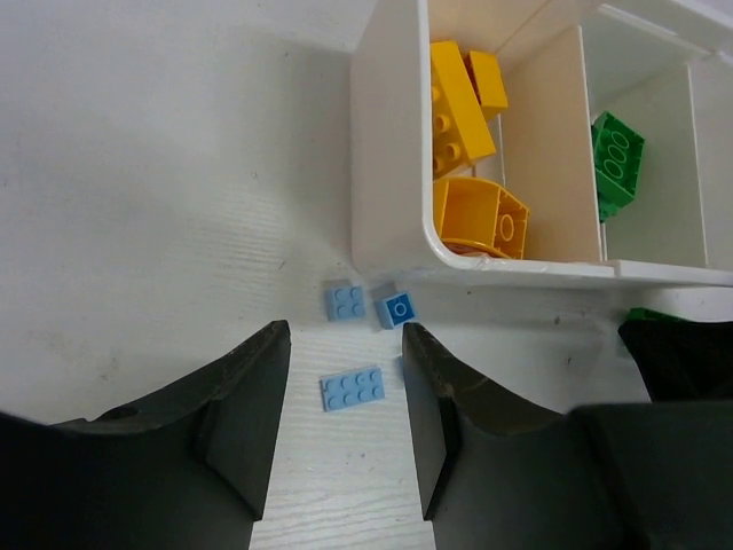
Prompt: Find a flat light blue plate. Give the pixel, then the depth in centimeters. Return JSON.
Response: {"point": [353, 389], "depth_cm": 22.2}

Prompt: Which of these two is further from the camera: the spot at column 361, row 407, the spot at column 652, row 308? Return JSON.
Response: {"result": "spot at column 652, row 308"}

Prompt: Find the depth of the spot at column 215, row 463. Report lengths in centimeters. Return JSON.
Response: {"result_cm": 7.7}

